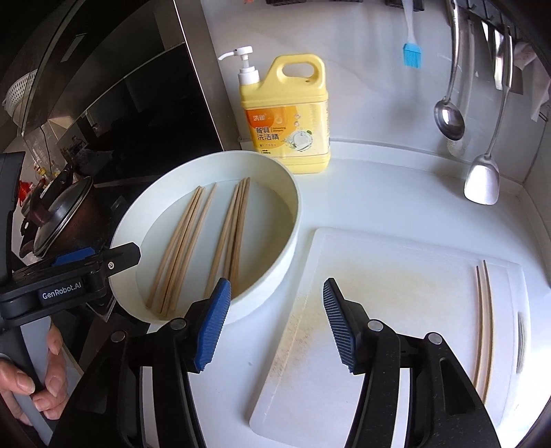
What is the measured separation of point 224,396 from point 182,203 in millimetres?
319

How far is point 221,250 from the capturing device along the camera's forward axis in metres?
0.28

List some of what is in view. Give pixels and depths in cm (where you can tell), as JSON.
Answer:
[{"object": "ladle", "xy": [447, 116]}, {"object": "counter", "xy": [378, 192], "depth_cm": 32.8}, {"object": "yellow soap bottle", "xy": [285, 114], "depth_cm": 28.9}, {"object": "blue brush", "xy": [411, 51]}, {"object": "spatula", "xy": [482, 179]}, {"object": "cutting board", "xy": [378, 275], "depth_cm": 23.0}]

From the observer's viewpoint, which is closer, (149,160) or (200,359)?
(200,359)

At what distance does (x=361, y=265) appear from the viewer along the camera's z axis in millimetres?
243

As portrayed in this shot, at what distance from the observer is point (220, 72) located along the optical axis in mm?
318

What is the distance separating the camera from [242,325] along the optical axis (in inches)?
9.15

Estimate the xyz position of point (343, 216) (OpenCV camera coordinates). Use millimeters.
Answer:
(100, -29, 309)

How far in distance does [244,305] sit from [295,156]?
0.27m

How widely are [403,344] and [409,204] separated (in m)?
0.31

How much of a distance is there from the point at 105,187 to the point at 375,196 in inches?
34.09

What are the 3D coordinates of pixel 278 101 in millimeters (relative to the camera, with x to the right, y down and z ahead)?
(2, -200, 272)

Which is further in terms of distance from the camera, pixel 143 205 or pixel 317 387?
pixel 143 205

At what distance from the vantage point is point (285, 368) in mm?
187

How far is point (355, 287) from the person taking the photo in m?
0.23

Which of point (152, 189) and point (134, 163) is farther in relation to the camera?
point (134, 163)

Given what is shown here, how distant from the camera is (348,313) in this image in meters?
0.08

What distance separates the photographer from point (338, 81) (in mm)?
290
